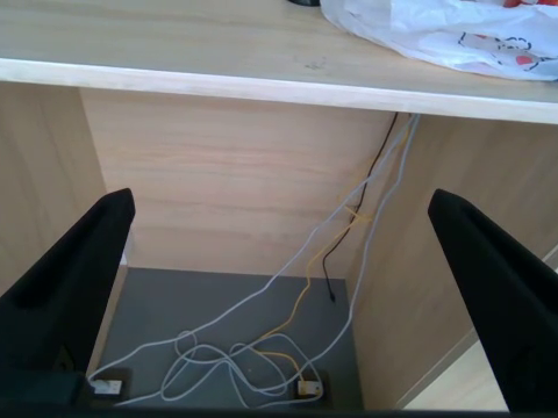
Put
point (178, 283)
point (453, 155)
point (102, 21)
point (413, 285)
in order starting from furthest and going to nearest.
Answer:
point (178, 283) → point (413, 285) → point (453, 155) → point (102, 21)

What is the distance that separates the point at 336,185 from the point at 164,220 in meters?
0.51

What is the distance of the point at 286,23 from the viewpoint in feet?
1.27

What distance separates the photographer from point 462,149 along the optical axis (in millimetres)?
697

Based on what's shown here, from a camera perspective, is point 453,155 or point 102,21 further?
point 453,155

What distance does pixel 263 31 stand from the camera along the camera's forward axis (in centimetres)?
36.1

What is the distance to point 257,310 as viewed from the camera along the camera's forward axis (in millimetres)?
1229

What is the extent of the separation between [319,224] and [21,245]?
756 millimetres

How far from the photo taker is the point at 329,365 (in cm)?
113.7

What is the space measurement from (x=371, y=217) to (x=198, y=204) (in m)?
0.49

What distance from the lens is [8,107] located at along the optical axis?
599mm

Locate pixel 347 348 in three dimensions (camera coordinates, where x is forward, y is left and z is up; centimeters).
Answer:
(117.3, -20.7, -42.8)

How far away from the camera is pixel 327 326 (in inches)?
47.76

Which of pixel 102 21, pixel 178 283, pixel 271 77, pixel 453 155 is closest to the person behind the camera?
pixel 271 77

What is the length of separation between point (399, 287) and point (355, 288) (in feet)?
1.01

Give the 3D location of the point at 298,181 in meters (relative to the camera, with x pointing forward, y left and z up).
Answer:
(1.030, -0.052, 0.070)

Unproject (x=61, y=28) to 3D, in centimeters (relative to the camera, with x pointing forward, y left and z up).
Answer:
(30.7, 17.7, 14.7)

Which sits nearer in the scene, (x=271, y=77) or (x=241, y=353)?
(x=271, y=77)

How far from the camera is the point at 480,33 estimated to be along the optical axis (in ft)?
0.97

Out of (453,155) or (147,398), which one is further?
(147,398)

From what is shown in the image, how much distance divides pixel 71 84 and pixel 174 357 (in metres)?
1.01

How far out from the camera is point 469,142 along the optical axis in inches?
26.75

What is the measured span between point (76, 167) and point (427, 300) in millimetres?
802
